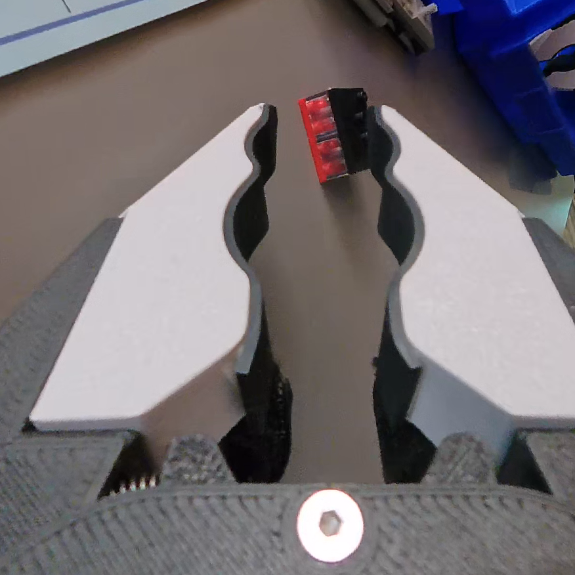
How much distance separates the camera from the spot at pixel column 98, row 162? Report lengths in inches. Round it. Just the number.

5

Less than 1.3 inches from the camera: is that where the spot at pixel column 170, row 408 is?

No

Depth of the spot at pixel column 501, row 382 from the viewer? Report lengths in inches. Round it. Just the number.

3

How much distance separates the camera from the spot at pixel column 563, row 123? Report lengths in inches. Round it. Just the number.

17

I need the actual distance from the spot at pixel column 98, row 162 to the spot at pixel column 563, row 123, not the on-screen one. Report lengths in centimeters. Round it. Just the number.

43

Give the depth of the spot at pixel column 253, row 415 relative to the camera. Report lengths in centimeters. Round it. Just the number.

15

